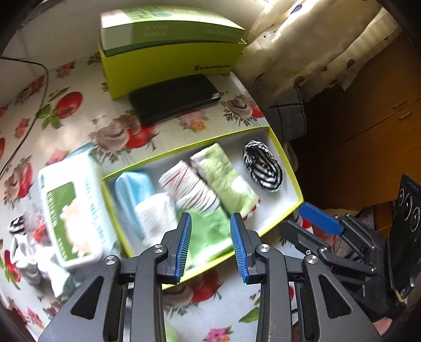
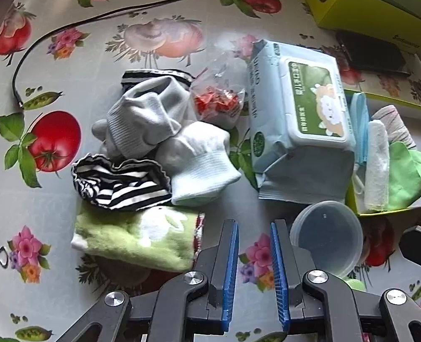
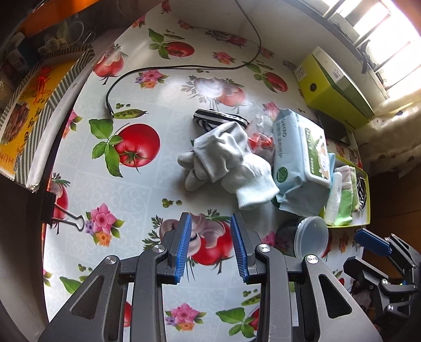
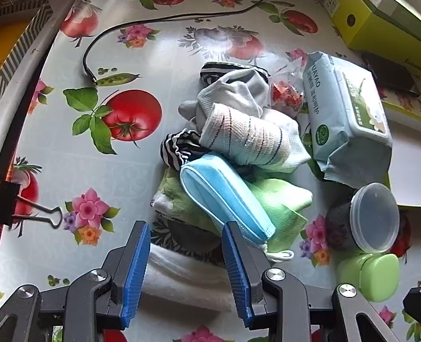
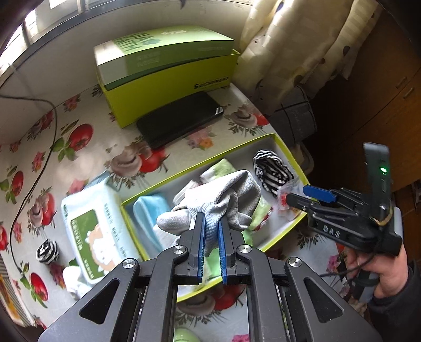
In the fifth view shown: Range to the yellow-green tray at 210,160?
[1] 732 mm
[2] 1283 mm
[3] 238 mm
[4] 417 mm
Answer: [3]
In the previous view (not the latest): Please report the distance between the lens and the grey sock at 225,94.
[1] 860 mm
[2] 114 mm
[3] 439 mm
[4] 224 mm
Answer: [4]
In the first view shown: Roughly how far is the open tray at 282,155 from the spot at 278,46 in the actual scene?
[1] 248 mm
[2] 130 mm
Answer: [1]
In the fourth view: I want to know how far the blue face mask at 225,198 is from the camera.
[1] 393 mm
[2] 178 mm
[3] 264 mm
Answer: [2]
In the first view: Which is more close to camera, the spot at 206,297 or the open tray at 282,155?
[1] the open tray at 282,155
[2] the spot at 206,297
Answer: [2]
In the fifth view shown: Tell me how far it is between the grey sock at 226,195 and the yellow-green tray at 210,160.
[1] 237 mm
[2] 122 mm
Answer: [2]
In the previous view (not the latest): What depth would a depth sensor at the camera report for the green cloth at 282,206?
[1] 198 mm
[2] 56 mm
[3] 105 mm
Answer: [1]
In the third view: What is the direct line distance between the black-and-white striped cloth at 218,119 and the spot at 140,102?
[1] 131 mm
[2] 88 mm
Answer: [1]
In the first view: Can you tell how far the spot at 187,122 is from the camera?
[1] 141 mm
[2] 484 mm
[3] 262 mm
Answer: [3]
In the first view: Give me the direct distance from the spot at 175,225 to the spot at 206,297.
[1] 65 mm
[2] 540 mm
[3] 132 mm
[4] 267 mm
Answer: [3]
